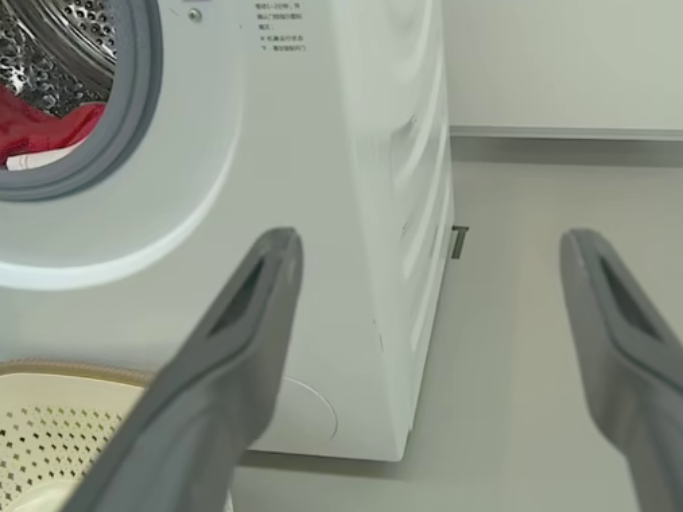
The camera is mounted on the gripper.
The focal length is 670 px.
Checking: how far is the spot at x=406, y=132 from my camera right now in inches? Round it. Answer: roughly 26 inches
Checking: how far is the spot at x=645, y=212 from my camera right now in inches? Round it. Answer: roughly 40 inches
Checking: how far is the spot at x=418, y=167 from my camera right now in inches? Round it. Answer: roughly 28 inches
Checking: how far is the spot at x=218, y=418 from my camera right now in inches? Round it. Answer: roughly 3 inches
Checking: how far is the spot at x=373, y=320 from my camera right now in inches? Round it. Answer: roughly 21 inches
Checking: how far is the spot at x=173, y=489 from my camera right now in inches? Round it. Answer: roughly 3 inches
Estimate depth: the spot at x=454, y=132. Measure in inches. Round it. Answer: roughly 44 inches
